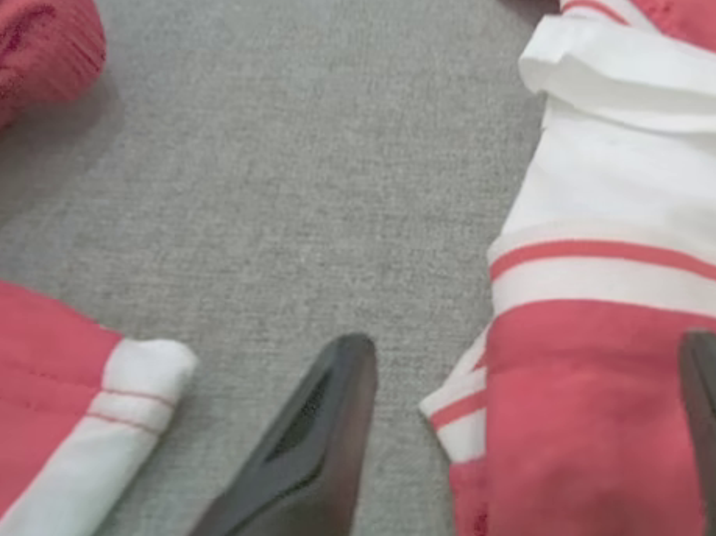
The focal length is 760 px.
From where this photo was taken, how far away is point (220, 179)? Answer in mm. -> 194mm
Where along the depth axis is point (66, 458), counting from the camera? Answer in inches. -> 5.2in
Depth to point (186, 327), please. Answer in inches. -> 6.4in
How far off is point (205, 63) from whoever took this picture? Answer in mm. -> 235mm
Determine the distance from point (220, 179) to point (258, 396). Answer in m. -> 0.065m
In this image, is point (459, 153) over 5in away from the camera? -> yes
